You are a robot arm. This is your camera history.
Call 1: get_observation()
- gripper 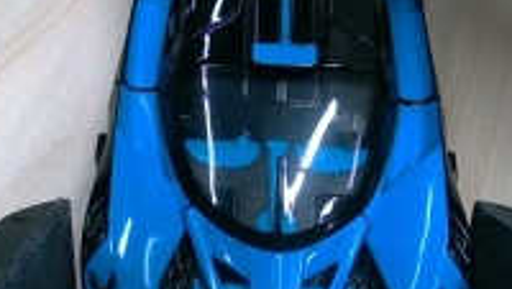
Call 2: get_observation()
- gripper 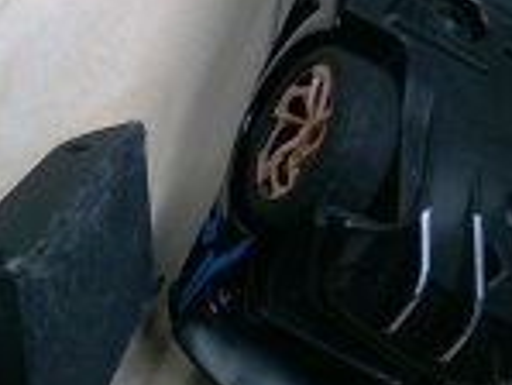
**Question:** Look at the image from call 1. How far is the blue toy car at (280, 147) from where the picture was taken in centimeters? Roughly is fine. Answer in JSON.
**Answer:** {"answer_cm": 9}

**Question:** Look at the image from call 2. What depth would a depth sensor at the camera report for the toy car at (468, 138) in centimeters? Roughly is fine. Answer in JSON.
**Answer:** {"answer_cm": 8}

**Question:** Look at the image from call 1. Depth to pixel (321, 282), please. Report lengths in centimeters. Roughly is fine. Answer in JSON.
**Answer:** {"answer_cm": 8}

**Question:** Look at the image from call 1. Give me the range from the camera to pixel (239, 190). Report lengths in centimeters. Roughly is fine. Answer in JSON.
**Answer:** {"answer_cm": 9}

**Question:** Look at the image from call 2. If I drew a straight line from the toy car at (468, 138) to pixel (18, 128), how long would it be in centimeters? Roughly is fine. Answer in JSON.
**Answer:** {"answer_cm": 7}

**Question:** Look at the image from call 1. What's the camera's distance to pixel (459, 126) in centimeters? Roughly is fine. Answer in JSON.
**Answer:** {"answer_cm": 14}

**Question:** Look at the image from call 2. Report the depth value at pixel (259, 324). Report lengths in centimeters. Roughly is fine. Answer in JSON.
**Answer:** {"answer_cm": 9}

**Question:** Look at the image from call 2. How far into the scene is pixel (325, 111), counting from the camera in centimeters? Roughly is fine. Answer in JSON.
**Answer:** {"answer_cm": 8}

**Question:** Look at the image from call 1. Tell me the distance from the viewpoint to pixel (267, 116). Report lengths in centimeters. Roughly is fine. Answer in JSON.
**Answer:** {"answer_cm": 9}

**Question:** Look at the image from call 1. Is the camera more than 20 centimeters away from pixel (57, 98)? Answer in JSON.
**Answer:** {"answer": false}

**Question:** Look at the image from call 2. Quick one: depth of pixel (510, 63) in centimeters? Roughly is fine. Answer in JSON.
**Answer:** {"answer_cm": 9}

